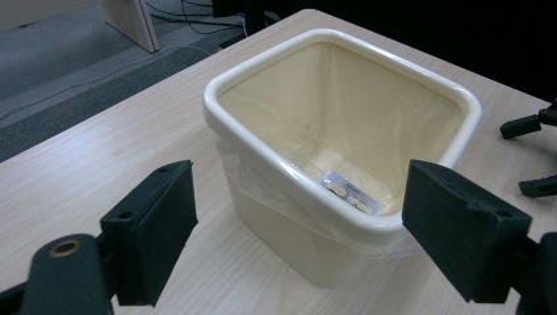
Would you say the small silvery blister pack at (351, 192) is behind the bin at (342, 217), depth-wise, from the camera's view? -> yes
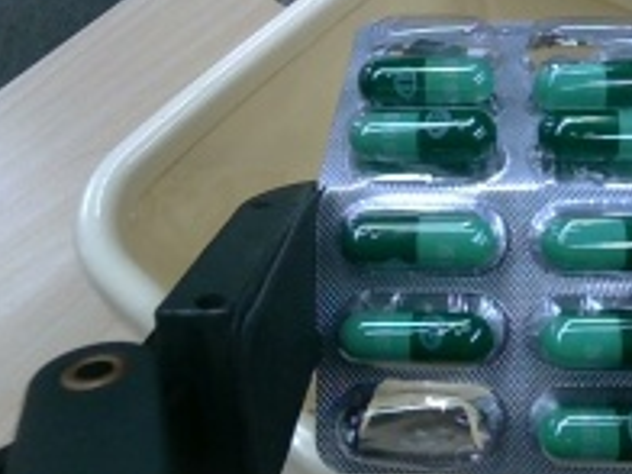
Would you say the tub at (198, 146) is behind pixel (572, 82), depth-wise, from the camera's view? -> yes
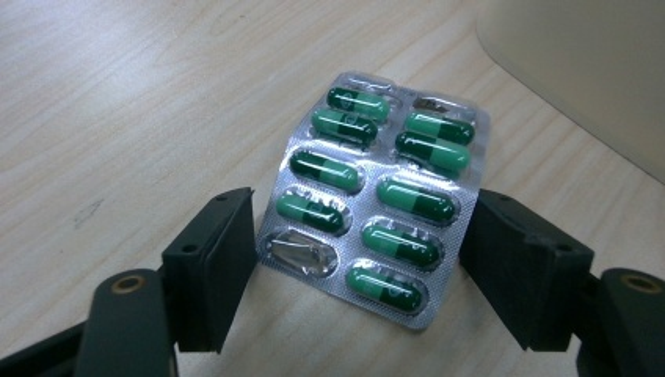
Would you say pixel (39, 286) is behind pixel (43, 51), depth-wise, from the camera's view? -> no
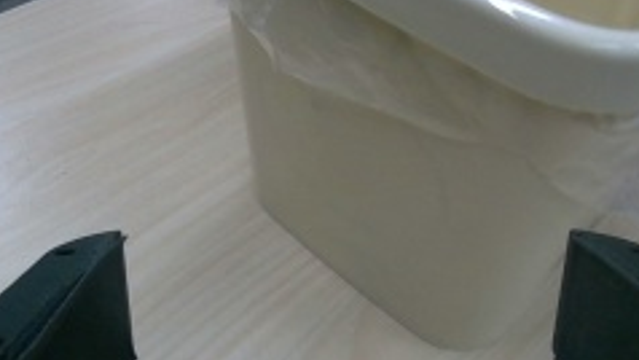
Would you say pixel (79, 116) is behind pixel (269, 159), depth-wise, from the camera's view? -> yes
